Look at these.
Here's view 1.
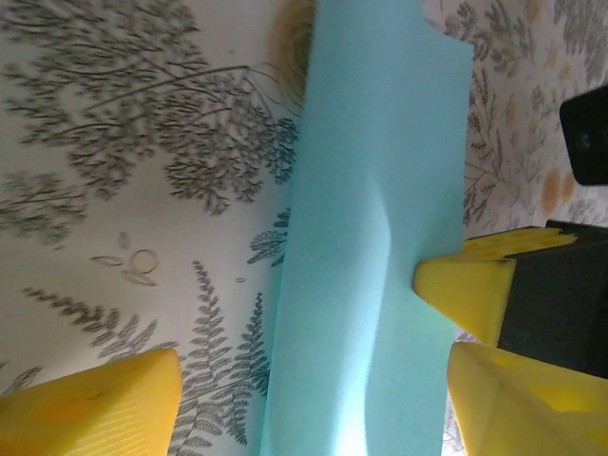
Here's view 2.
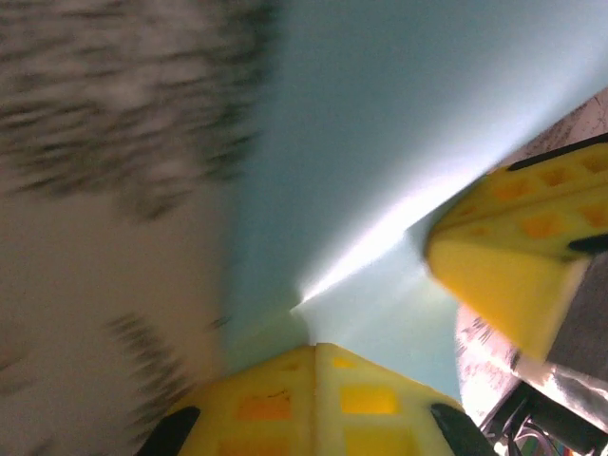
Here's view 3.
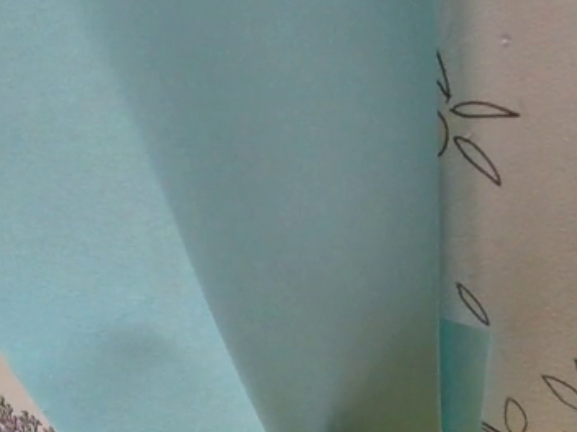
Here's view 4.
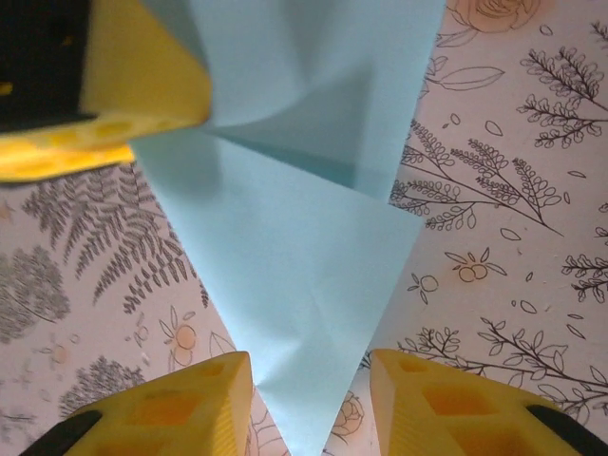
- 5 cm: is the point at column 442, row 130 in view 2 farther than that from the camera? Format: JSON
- {"answer": true}
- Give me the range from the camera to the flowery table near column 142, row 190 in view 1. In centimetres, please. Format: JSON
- {"answer_cm": 10.4}
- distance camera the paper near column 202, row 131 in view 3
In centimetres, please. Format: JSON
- {"answer_cm": 8.9}
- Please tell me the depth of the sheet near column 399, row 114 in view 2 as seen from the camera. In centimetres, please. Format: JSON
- {"answer_cm": 7.9}
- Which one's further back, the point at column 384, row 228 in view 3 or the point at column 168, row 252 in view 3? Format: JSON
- {"answer": "point at column 168, row 252 in view 3"}
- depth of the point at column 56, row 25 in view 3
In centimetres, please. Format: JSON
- {"answer_cm": 10.1}
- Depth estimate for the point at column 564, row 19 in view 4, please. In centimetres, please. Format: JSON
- {"answer_cm": 12.3}
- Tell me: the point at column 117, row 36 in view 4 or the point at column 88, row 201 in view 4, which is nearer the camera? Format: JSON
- {"answer": "point at column 117, row 36 in view 4"}
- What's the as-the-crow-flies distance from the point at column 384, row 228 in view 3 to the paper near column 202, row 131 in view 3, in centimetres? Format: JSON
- {"answer_cm": 3.0}
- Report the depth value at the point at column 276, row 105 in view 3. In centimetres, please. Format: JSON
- {"answer_cm": 8.1}
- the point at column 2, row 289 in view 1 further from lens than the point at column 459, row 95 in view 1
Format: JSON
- {"answer": false}
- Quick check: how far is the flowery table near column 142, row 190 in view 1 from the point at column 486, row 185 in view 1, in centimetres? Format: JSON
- {"answer_cm": 20.3}
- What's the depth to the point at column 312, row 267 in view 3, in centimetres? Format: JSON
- {"answer_cm": 8.4}
